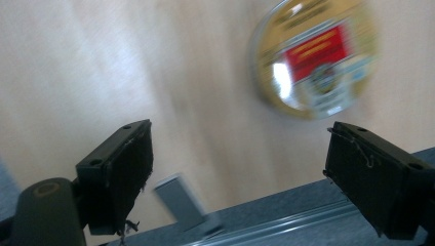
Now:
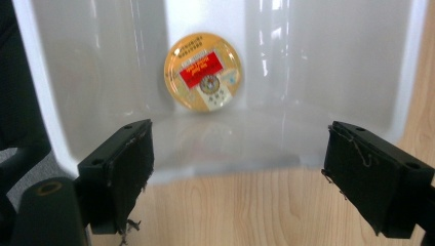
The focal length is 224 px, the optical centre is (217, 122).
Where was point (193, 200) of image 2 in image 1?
[167, 38]
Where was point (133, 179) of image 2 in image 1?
on the gripper
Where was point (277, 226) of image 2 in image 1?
hidden
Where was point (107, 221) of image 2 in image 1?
on the gripper
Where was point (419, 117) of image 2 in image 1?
out of view
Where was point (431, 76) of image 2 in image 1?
out of view
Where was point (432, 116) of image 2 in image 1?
out of view
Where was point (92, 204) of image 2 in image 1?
on the gripper
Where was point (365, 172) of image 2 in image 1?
on the gripper
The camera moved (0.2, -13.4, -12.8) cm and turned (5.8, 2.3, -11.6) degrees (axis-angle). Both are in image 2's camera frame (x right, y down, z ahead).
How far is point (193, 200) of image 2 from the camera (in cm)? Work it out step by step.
Same point in image 1: (167, 38)
Lens distortion: small
Without the rotation = (167, 38) rotated by (-5.8, -2.3, 11.6) degrees = (175, 53)
Shift in y = 53 - 200 = -147 px
Pixels from centre = 53 - 122 = -69 px
Depth = (focal length × move down - pixels from centre × move ahead) / shift = (224 × (-13.4) - (-69) × (-12.8)) / (-147) = (-3001.6 - 883.2) / (-147) = -3884.8 / (-147) = 26.4 cm
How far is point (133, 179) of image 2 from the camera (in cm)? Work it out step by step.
Same point in image 1: it moves with the camera, so can't triangulate
Depth ≈ 7.9 cm
